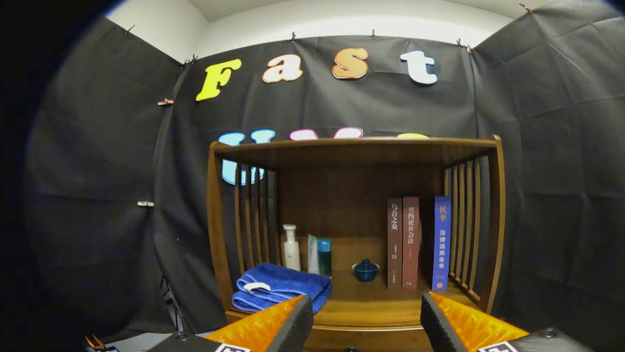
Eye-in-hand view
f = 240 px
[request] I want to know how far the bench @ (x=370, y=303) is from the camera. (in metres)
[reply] ~0.435 m
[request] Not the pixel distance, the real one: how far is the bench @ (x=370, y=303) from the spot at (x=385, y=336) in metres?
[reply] ~0.119 m
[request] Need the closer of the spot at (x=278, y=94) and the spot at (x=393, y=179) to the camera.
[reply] the spot at (x=393, y=179)
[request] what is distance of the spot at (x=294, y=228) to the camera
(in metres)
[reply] ~0.629 m
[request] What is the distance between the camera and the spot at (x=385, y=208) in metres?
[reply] ~0.680 m
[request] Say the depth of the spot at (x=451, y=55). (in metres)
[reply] ~1.054 m
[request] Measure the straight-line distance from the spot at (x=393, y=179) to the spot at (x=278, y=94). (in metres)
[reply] ~0.849 m
